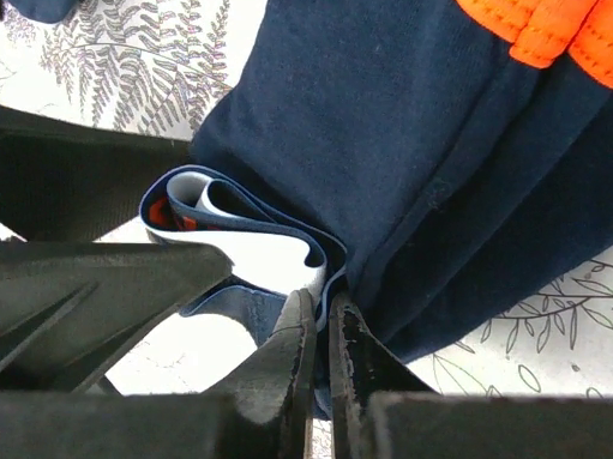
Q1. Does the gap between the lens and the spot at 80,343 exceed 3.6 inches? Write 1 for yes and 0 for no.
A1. 1

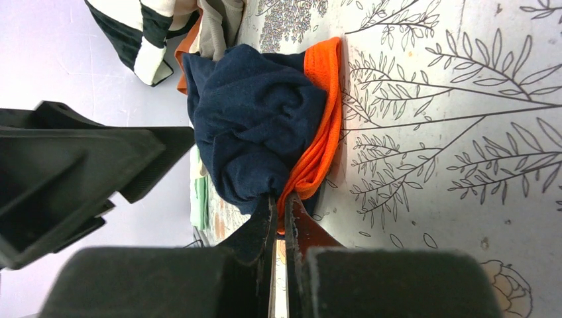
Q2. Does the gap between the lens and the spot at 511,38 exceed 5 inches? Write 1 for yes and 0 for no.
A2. 0

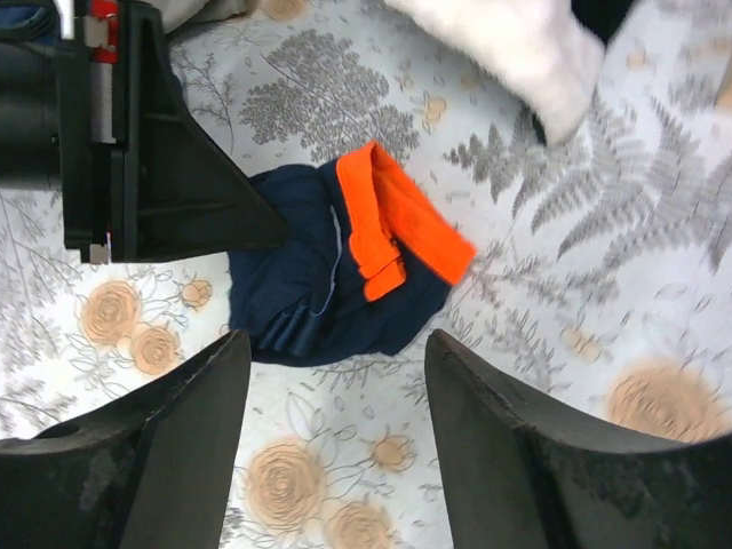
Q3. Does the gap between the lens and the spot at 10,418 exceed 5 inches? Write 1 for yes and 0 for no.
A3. 1

